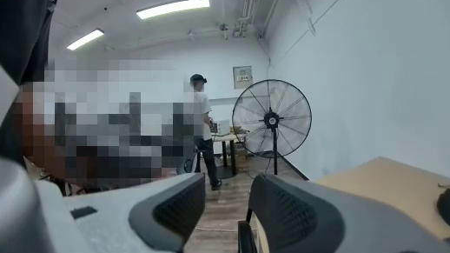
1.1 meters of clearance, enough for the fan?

yes

